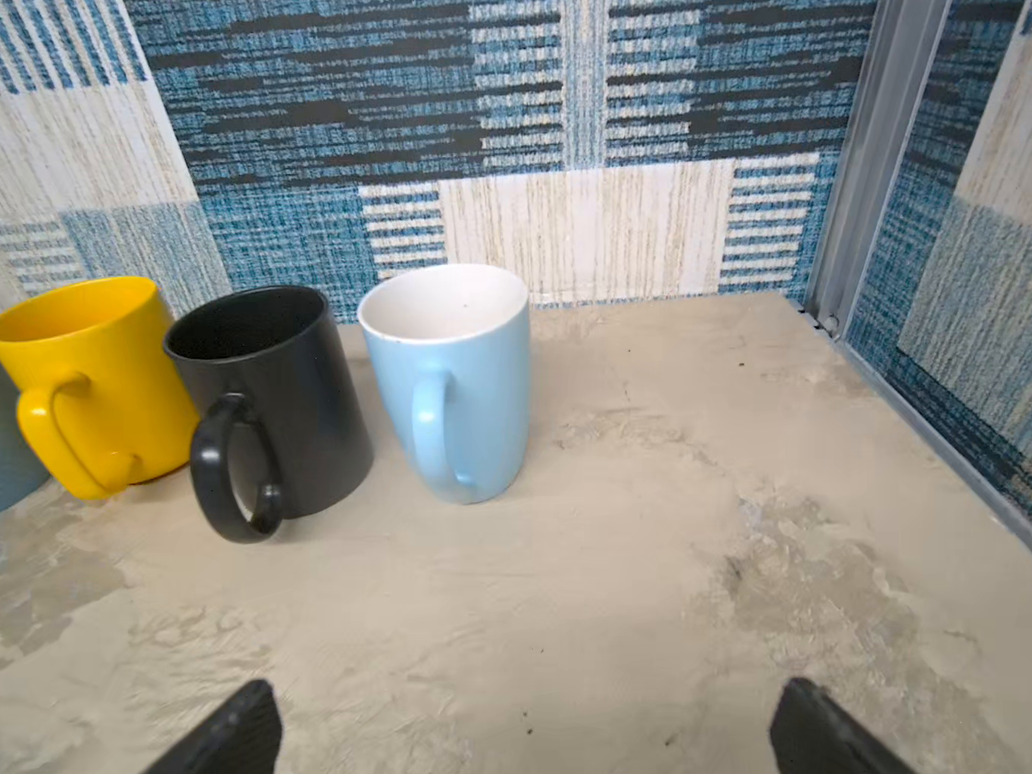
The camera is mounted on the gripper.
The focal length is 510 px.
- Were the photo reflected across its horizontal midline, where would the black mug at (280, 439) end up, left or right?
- Left.
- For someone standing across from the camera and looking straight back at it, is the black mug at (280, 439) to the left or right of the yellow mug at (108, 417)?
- Left.
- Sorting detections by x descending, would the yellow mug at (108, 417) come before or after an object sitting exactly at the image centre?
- After.
